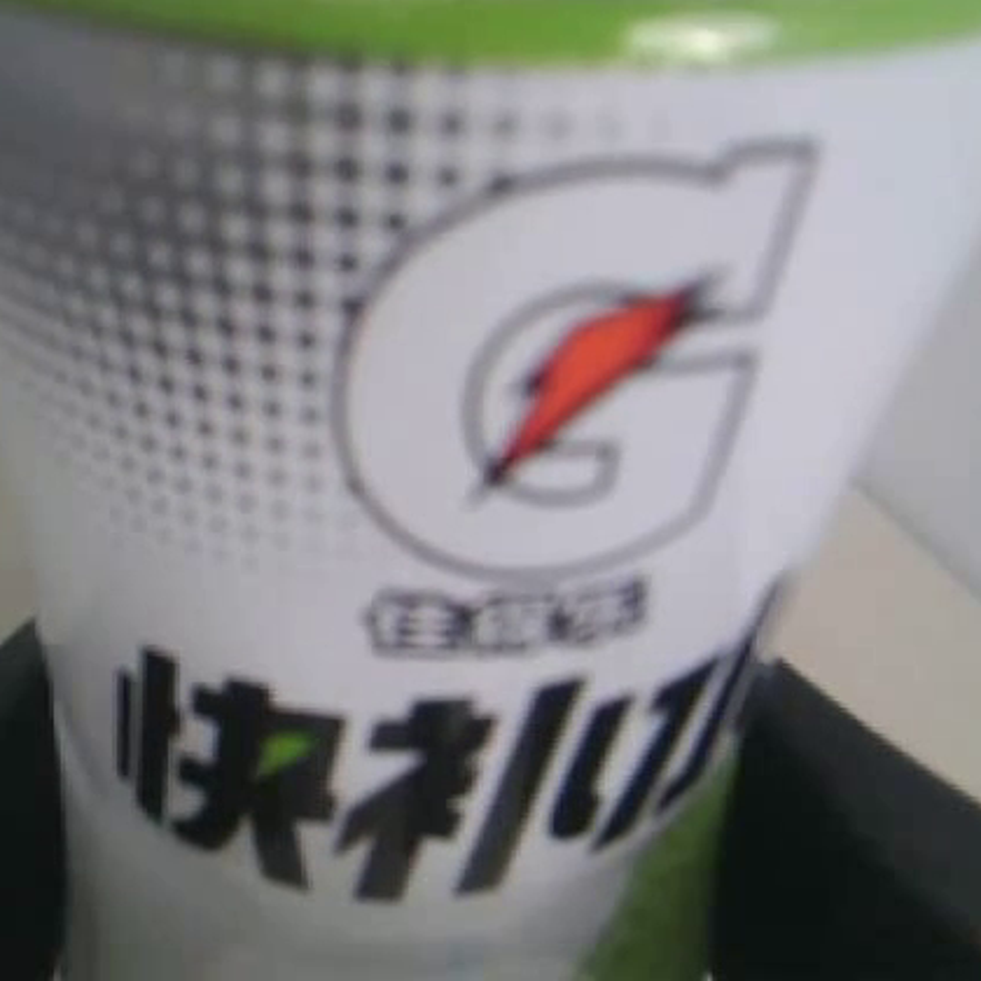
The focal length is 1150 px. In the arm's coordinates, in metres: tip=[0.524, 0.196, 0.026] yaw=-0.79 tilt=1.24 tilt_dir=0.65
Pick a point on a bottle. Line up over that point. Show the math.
Bottle: at (451, 246)
Where the gripper would land: (197, 967)
Error right in the image ~ -0.025 m (as if seen from straight overhead; perspective puts the point's pixel right of the landing spot)
Error up in the image ~ -0.023 m (as if seen from straight overhead; perspective puts the point's pixel above the landing spot)
Image right, in the arm's axes = (cos(yaw), sin(yaw)) = (cos(-0.79), sin(-0.79)) = (0.704, -0.710)
Image up, in the arm's axes = (-sin(yaw), cos(yaw)) = (0.710, 0.704)
Move = error right * image right + error up * image up = -0.025 * (0.704, -0.710) + (-0.023) * (0.710, 0.704) = (-0.034, 0.002) m
Goal = tip + move = (0.524, 0.196) + (-0.034, 0.002) = (0.490, 0.198) m
Distance to move = sqrt((-0.034)**2 + 0.002**2) = 0.034 m
Lined up before the move (within 0.02 m)? 0.034 >= 0.02, so no
